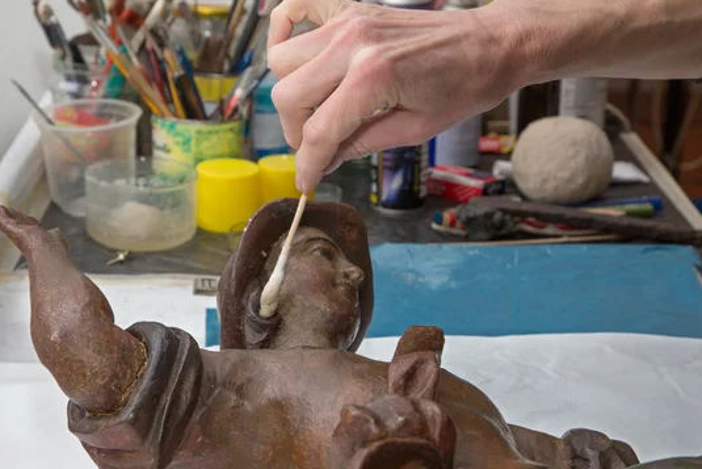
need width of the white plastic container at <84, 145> The real-world width of the white plastic container at <84, 145> is close to 0.1 meters.
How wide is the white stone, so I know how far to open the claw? From the image, the width of the white stone is estimated at 0.1 meters.
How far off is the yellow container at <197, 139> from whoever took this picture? The yellow container at <197, 139> has a depth from the camera of 1.6 meters.
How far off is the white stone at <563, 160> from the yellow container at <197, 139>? Going straight from the yellow container at <197, 139> to the white stone at <563, 160> covers 0.4 meters.
